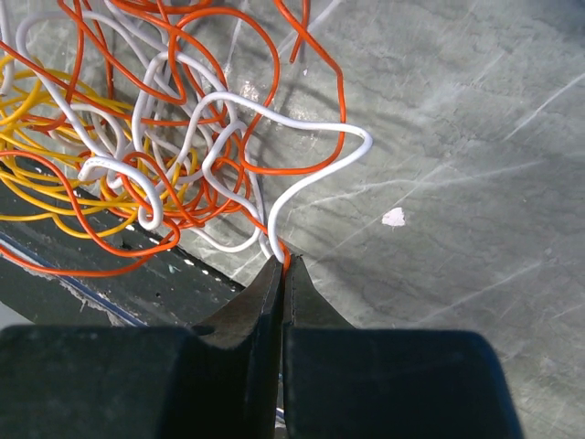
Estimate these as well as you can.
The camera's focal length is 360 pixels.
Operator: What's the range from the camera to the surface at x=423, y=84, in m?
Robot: 0.130 m
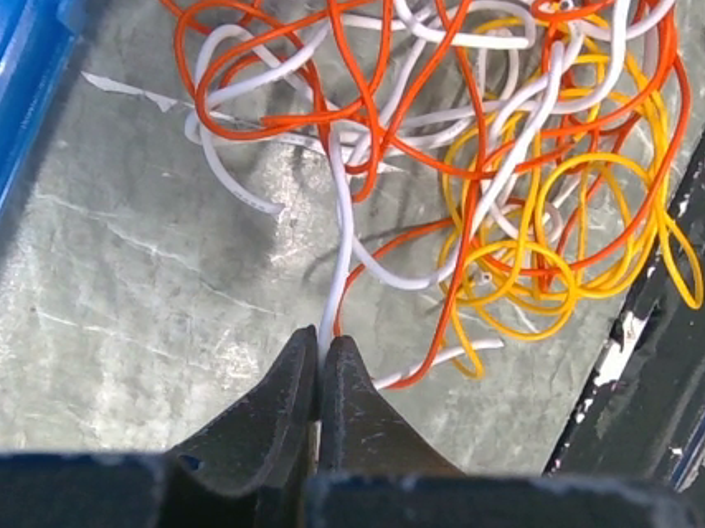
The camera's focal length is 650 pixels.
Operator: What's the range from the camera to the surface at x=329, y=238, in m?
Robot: 0.195 m
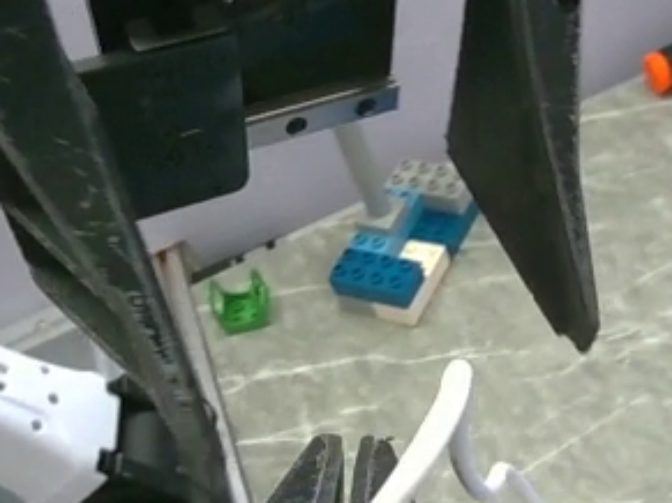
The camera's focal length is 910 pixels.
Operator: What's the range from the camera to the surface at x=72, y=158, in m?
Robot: 0.160 m
